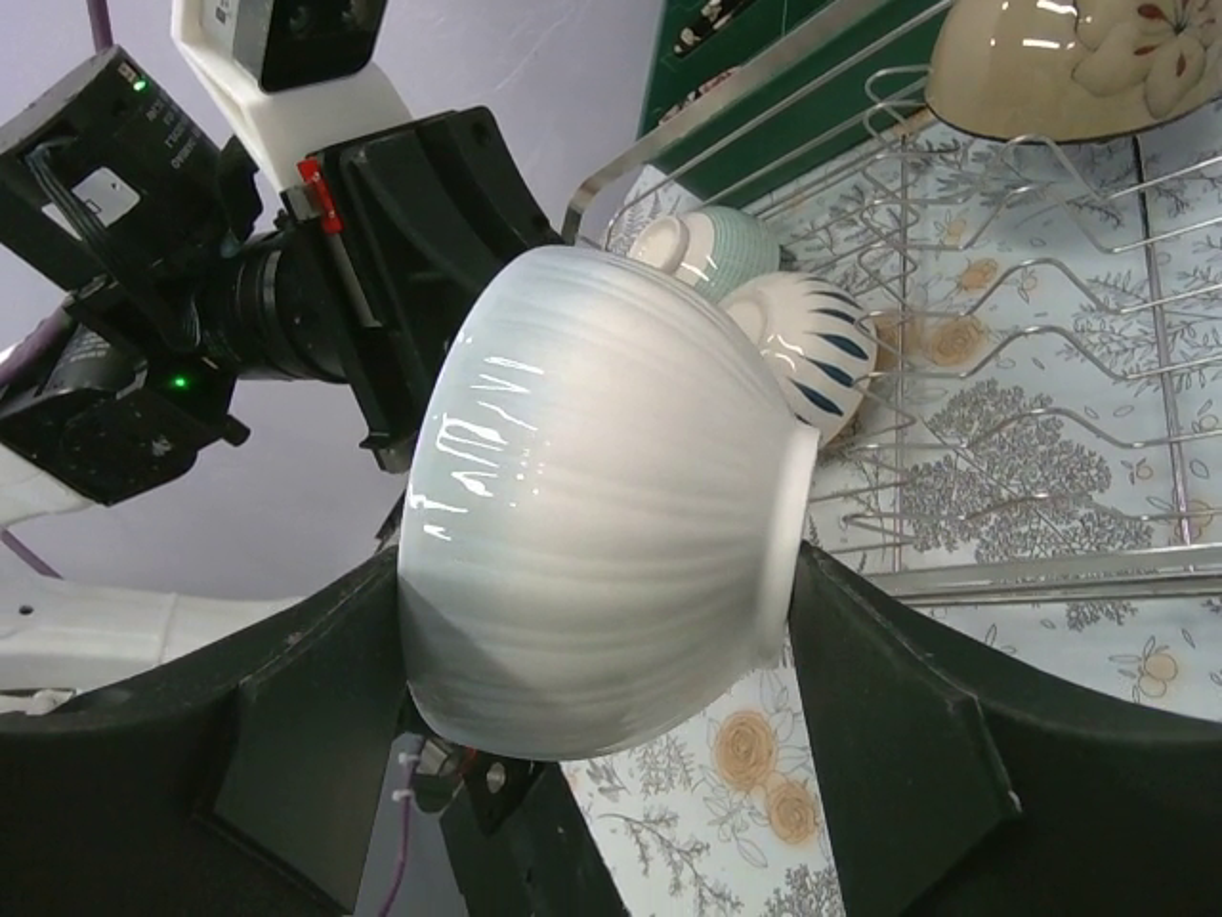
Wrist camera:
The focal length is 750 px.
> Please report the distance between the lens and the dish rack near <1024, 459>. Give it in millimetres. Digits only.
337
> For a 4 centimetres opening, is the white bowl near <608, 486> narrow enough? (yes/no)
No
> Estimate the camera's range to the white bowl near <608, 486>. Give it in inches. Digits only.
4.9
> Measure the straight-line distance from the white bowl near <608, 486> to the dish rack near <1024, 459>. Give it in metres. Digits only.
0.283
